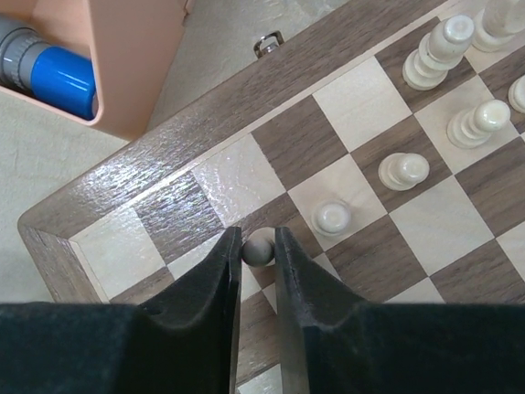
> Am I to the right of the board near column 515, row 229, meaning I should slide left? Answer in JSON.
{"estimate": false}
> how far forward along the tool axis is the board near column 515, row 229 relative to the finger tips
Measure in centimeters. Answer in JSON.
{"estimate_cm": 0.6}
